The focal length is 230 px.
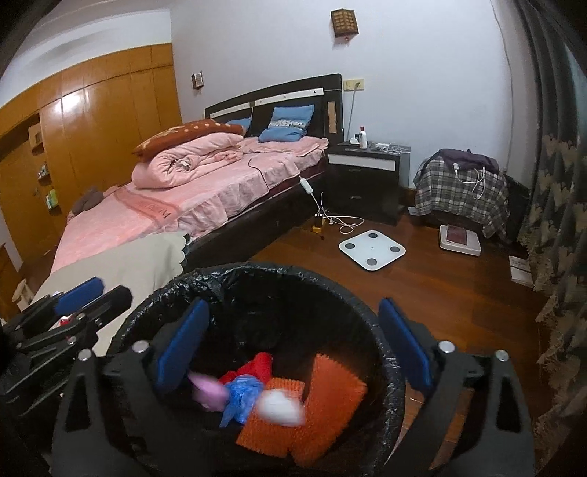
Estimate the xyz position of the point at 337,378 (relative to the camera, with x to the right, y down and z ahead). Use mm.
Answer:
(48, 154, 214)

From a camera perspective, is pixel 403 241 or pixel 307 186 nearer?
pixel 403 241

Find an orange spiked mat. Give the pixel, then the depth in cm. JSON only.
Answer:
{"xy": [330, 407], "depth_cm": 19.6}

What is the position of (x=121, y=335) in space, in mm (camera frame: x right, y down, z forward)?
(-221, 121, 205)

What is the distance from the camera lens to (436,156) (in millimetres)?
1085

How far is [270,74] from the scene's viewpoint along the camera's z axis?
1681 millimetres

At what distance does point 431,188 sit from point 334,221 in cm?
67.8

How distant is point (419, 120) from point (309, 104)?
869 millimetres

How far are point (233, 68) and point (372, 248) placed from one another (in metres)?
2.331

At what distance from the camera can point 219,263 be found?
3.548 feet

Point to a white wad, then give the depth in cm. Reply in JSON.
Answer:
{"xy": [281, 407], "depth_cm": 23.3}

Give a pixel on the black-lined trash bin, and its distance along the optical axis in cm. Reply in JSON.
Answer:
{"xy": [357, 324], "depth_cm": 23.7}

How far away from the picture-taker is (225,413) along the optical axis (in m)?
0.245

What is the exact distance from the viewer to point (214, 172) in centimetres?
124.0

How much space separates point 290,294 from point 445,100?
1574mm

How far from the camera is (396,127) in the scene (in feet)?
4.362

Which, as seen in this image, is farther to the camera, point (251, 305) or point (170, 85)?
point (170, 85)

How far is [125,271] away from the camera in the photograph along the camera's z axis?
39.1 centimetres

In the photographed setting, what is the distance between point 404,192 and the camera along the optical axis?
4.819 feet

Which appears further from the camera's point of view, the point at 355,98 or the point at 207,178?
the point at 355,98
